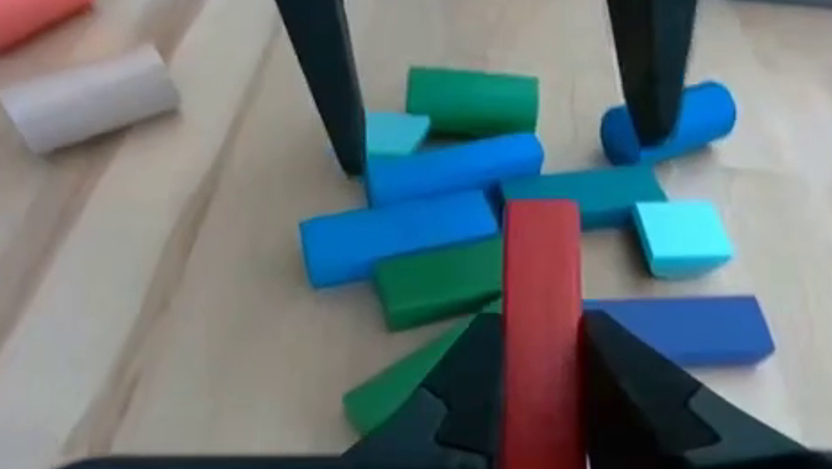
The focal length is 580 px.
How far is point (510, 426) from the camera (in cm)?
9.3
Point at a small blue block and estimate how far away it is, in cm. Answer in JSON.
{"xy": [353, 237], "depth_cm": 22.1}
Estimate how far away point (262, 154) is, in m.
0.260
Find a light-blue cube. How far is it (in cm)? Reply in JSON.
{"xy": [687, 246], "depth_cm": 23.5}
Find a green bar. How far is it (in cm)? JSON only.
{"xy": [441, 281], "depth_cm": 21.5}
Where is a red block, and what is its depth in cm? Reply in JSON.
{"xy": [544, 455], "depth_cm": 9.1}
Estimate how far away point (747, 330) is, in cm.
21.8
